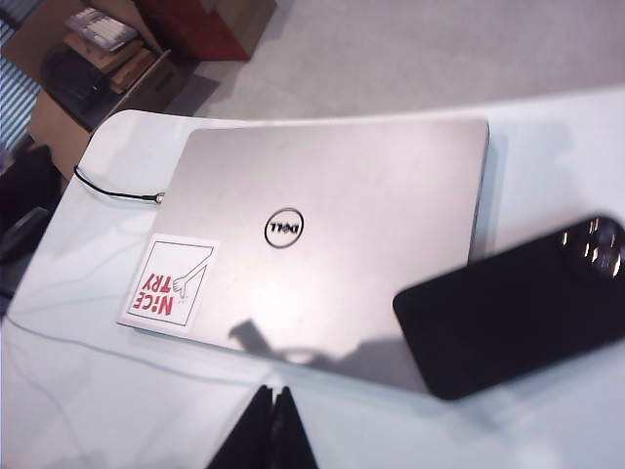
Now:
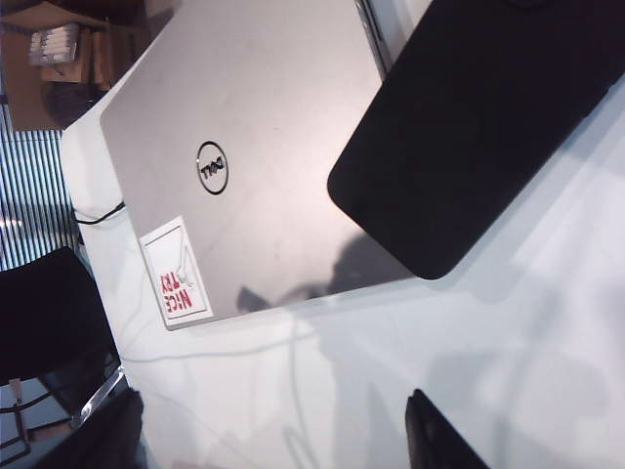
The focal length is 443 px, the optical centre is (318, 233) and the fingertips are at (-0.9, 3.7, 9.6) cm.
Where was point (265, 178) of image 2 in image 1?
[331, 263]
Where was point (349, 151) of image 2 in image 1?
[429, 285]
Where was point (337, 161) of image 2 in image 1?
[415, 286]
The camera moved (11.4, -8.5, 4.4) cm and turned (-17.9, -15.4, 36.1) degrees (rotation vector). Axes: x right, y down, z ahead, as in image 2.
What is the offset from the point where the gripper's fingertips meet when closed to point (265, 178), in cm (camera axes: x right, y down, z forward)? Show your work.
Same point in image 1: (331, 263)
Lens distortion: small
With the camera's turn undone = (331, 263) rotated by (17.9, 15.4, -36.1) degrees = (421, 75)
Shift in x = 421 - 265 = 156 px
Pixels from centre = 421 - 318 = 103 px
Depth = (focal length * move right - pixels from centre * move ahead) / shift = (443 * 11.4 - 103 * 4.4) / 156 = (5050.2 - 453.2) / 156 = 4597 / 156 = 29.5 cm
Right of the camera = (x - centre x) * depth / focal length = (265 - 318) * 29.5 / 443 = -3.5 cm
Down from the camera = (y - centre y) * depth / focal length = (178 - 233) * 29.5 / 443 = -3.7 cm
Offset = (right, down, depth) - fingertips = (-3.5, -3.7, 29.5) - (-0.9, 3.7, 9.6) = (-2.6, -7.4, 19.9) cm
Is that point where the fingertips would close? no
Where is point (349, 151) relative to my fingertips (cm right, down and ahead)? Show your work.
Same point in image 1: (429, 285)
Lens distortion: small
With the camera's turn undone = (429, 285) rotated by (17.9, 15.4, -36.1) degrees = (533, 22)
Shift in x = 533 - 349 = 184 px
Pixels from centre = 533 - 318 = 215 px
Depth = (focal length * move right - pixels from centre * move ahead) / shift = (443 * 11.4 - 215 * 4.4) / 184 = (5050.2 - 946) / 184 = 4104.2 / 184 = 22.3 cm
Right of the camera = (x - centre x) * depth / focal length = (349 - 318) * 22.3 / 443 = 1.6 cm
Down from the camera = (y - centre y) * depth / focal length = (151 - 233) * 22.3 / 443 = -4.1 cm
Offset = (right, down, depth) - fingertips = (1.6, -4.1, 22.3) - (-0.9, 3.7, 9.6) = (2.5, -7.8, 12.7) cm
Is that point where the fingertips would close? no
